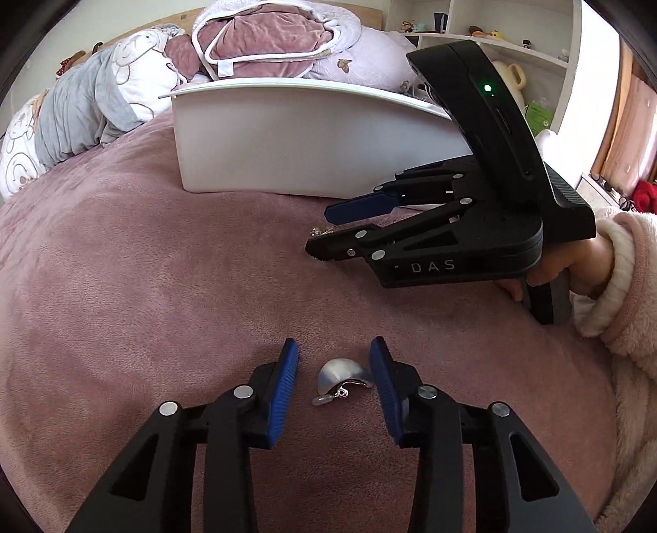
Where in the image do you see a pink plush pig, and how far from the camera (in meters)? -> not in view
What's the camera's distance to the pink blanket located at column 143, row 267? [meters] No need to be exact. -> 0.12
How far do you reckon point column 375, row 289 is from point column 413, row 482? [meters] No need to be exact. -> 0.11
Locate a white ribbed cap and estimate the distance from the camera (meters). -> no white ribbed cap visible
